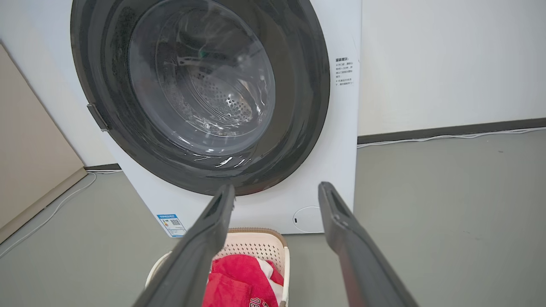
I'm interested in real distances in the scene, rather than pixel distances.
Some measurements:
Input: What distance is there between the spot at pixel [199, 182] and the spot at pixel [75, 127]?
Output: 1110 mm
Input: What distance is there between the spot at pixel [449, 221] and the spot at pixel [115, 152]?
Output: 905 mm
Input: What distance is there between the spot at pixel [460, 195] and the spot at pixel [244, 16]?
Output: 764 mm
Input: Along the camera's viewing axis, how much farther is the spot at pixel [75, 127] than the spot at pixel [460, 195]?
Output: 492 mm
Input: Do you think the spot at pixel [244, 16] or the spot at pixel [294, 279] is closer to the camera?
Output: the spot at pixel [244, 16]
